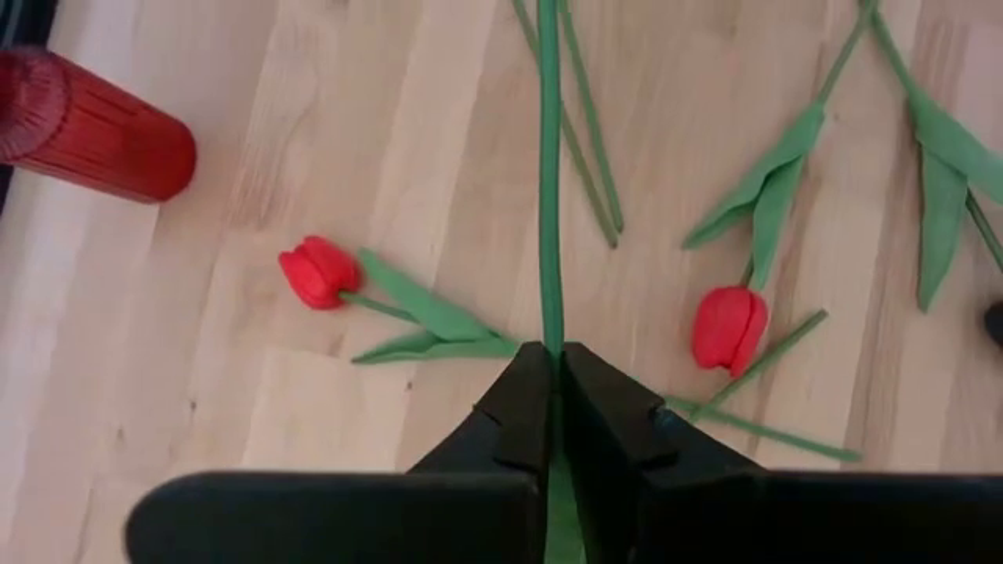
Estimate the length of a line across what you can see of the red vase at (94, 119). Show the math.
Actual span ~ 5.4 cm
Opposite edges: (76, 182), (105, 82)
Span in pixels = sqrt((105 - 76)**2 + (182 - 82)**2) = 104 px
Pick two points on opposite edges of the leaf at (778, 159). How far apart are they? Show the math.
Actual span ~ 9.4 cm
Opposite edges: (701, 243), (824, 111)
Span in pixels = sqrt((824 - 701)**2 + (243 - 111)**2) = 180 px
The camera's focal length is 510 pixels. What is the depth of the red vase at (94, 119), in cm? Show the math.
Depth = focal length * actual span / span in pixels = 510 * 5.4 / 104 = 26.5 cm
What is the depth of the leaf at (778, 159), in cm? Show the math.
Depth = focal length * actual span / span in pixels = 510 * 9.4 / 180 = 26.6 cm
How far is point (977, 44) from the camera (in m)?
0.273
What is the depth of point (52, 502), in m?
0.316
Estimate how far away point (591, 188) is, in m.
0.289
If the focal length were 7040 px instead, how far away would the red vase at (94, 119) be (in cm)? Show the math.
Depth = focal length * actual span / span in pixels = 7040 * 5.4 / 104 = 365.5 cm
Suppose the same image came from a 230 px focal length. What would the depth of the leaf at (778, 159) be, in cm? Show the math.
Depth = focal length * actual span / span in pixels = 230 * 9.4 / 180 = 12.0 cm
